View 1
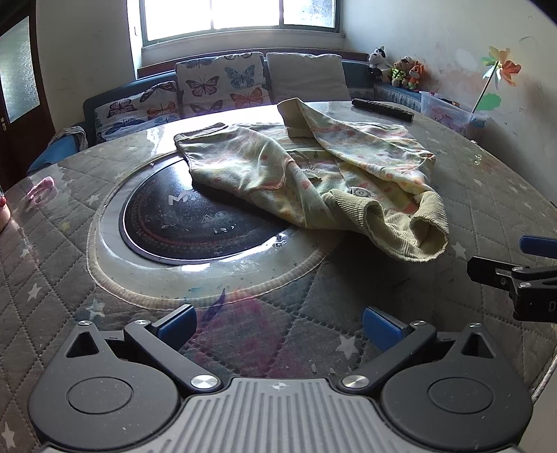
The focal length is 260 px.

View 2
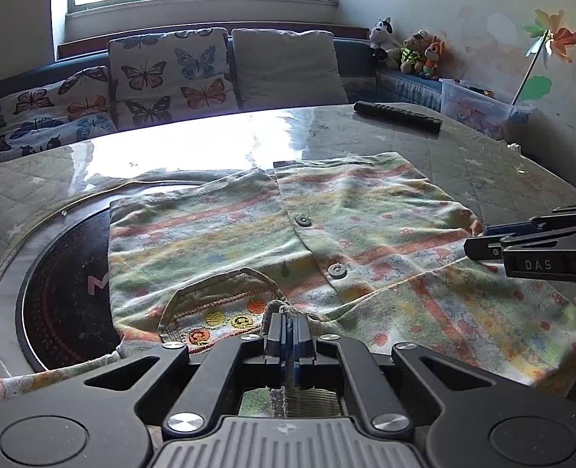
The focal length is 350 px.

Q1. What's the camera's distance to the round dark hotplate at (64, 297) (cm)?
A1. Along the camera's viewing axis, the round dark hotplate at (64, 297) is 22.4 centimeters out.

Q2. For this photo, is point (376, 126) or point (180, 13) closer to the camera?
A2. From the camera's viewpoint, the closer of point (376, 126) and point (180, 13) is point (376, 126).

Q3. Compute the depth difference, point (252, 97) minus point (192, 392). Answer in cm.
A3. Point (252, 97) is farther from the camera than point (192, 392) by 166.3 centimeters.

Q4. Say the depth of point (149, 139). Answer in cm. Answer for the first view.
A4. Point (149, 139) has a depth from the camera of 44.4 centimeters.

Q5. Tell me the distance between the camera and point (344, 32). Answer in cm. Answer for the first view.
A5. From where the picture was taken, point (344, 32) is about 208.9 centimeters away.

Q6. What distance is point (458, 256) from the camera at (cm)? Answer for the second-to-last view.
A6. The estimated depth of point (458, 256) from the camera is 21.1 centimeters.

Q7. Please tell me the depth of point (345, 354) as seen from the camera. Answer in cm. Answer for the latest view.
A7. Measured from the camera, point (345, 354) is 9.4 centimeters away.

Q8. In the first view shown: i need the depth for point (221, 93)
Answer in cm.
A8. The picture puts point (221, 93) at a depth of 148.0 centimeters.

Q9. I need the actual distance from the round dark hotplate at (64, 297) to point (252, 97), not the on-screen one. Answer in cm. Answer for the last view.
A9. Point (252, 97) lies at a distance from the round dark hotplate at (64, 297) of about 169.1 centimeters.

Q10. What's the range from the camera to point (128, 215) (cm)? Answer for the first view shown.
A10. Measured from the camera, point (128, 215) is 26.9 centimeters away.

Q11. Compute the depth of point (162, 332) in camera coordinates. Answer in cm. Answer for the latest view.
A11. The camera sees point (162, 332) at a depth of 20.1 centimeters.

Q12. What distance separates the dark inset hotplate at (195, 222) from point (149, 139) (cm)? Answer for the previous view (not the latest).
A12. A straight line from the dark inset hotplate at (195, 222) to point (149, 139) would be 32.1 centimeters long.

